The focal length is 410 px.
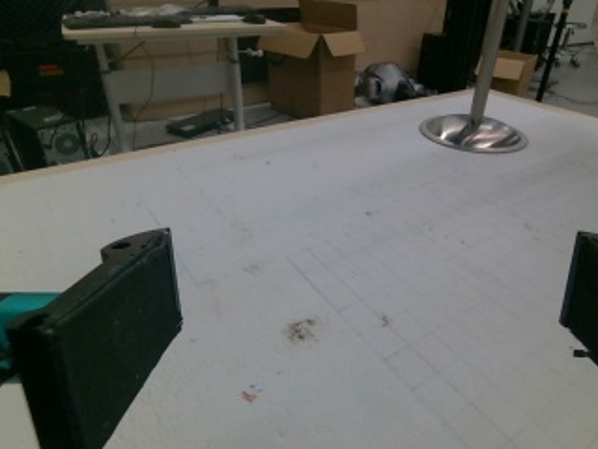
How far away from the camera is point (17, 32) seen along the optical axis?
2.324 metres

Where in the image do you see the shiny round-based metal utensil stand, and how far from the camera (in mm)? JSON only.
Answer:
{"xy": [475, 131], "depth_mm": 538}

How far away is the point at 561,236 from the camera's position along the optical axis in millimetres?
342

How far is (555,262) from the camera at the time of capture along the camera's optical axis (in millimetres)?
309

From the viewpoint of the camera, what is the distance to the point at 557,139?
544 millimetres

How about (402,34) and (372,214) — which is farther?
(402,34)

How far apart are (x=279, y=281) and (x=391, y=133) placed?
343 millimetres

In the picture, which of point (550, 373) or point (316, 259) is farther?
point (316, 259)

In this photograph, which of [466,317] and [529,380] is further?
[466,317]

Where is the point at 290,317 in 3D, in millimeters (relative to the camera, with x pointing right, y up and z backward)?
(-5, -61, -267)

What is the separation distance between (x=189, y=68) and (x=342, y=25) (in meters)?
0.887

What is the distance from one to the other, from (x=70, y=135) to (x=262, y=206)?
4.660 feet

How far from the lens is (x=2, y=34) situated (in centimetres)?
232.8

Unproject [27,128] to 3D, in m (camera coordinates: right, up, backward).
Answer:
(-0.942, 0.335, -1.466)

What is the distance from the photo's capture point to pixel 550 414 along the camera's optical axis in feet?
0.663

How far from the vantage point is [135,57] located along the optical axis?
1966 millimetres

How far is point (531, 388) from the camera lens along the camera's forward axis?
0.216m

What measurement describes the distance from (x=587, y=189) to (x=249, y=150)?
1.277ft
